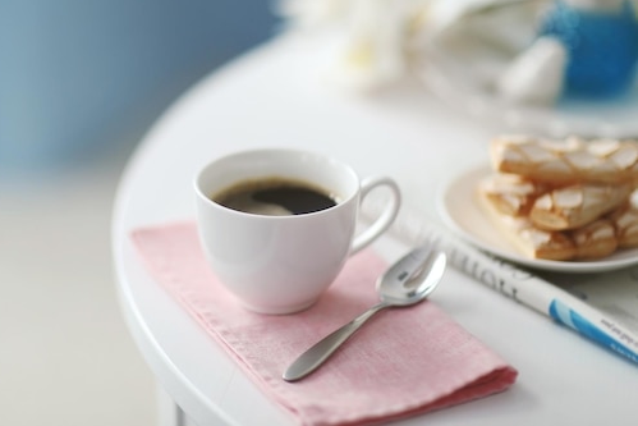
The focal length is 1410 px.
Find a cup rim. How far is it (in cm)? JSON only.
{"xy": [284, 151], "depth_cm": 76.6}
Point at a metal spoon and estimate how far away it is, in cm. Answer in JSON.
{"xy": [391, 294], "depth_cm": 73.5}
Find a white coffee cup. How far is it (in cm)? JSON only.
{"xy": [284, 241], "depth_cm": 69.6}
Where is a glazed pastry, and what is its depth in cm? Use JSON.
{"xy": [577, 205], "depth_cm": 74.7}
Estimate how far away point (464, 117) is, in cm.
97.4
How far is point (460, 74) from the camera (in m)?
0.998
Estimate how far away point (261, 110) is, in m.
0.994
